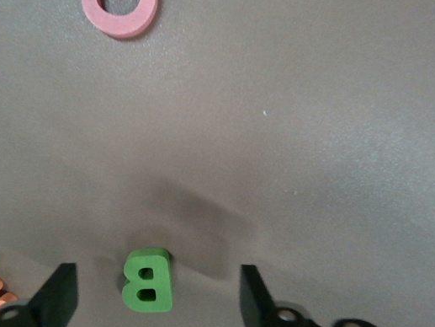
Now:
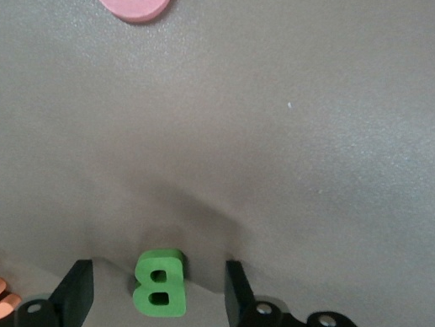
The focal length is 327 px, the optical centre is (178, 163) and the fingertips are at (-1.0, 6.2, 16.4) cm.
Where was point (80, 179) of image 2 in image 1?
[72, 183]
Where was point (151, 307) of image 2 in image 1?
[139, 303]
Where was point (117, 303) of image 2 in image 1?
[108, 299]
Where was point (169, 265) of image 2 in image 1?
[156, 263]
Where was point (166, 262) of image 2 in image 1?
[152, 260]
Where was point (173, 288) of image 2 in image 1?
[159, 285]
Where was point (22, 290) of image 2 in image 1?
[18, 289]
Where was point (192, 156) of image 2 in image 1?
[176, 160]
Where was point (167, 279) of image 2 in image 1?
[154, 276]
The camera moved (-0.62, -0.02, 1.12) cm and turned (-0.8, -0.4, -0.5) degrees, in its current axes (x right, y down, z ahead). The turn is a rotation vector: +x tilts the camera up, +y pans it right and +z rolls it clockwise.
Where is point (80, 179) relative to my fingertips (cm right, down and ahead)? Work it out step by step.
Match in image 1: (72, 183)
Lens distortion: small
With the camera's turn undone = (72, 183) rotated by (0.8, 0.4, 0.5) degrees = (74, 177)
Shift in x = 74 - 80 = -6 px, too small to triangulate
Depth ≈ 15.1 cm
Right of the camera = (x - centre x) · depth / focal length = (80 - 178) · 15.1 / 327 = -4.5 cm
Down from the camera = (y - centre y) · depth / focal length = (179 - 163) · 15.1 / 327 = 0.7 cm
Offset = (right, down, depth) - fingertips = (-4.5, 0.7, 15.1) - (-1.0, 6.2, 16.4) = (-3.5, -5.5, -1.3) cm
Between the fingers? no
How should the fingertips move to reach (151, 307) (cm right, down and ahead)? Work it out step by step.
Match in image 1: (139, 303)
Lens distortion: small
With the camera's turn undone = (139, 303) rotated by (0.8, 0.4, 0.5) degrees = (140, 297)
Shift in x = 140 - 151 = -11 px
Pixels from centre = 140 - 178 = -38 px
Depth = (focal length · move right - pixels from centre · move ahead) / shift = (327 · (-0.62) - (-38) · 1.12) / (-11) = (-202.74 - (-42.56)) / (-11) = -160.18 / (-11) = 14.6 cm
Right of the camera = (x - centre x) · depth / focal length = (151 - 178) · 14.6 / 327 = -1.2 cm
Down from the camera = (y - centre y) · depth / focal length = (307 - 163) · 14.6 / 327 = 6.4 cm
Offset = (right, down, depth) - fingertips = (-1.2, 6.4, 14.6) - (-1.0, 6.2, 16.4) = (-0.2, 0.2, -1.8) cm
Between the fingers? yes
